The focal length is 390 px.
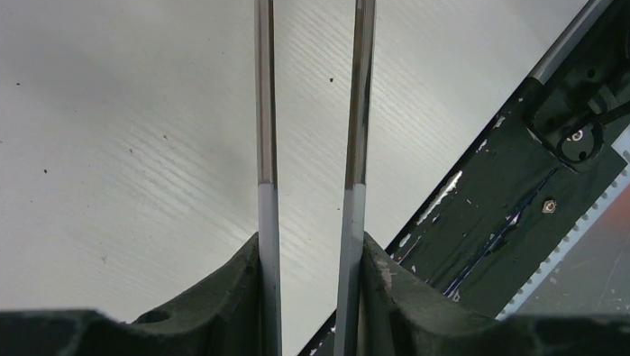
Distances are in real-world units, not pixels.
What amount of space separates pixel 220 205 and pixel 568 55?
9.77 inches

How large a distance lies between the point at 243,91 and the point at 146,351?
0.638ft

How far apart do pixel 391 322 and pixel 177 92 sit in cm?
18.5

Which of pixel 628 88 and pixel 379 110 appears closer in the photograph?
pixel 379 110

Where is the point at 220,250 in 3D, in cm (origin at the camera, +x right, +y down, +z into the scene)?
(-6.1, 4.6, 24.9)

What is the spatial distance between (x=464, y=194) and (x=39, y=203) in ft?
0.875

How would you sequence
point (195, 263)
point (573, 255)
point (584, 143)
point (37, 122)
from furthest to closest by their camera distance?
point (573, 255), point (584, 143), point (195, 263), point (37, 122)

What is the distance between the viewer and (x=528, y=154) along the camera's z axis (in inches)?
10.77

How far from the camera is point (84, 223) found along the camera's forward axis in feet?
0.745

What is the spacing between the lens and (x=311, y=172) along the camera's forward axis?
0.246 meters

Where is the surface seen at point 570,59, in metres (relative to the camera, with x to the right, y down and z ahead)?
(0.169, -0.079, 0.257)

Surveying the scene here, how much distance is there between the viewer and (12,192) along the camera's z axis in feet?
0.704

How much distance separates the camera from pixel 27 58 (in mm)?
199

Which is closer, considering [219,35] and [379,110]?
[219,35]

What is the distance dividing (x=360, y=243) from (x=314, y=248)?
13.9cm

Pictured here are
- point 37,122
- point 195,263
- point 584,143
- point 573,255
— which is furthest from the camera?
point 573,255

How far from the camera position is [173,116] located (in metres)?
0.221

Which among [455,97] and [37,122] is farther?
[455,97]

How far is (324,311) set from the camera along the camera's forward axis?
0.914 ft

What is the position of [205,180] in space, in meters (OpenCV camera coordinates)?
(-0.066, 0.002, 0.234)

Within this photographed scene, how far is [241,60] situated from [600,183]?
277 millimetres

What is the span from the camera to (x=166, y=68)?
0.213 m

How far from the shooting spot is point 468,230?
0.924 ft
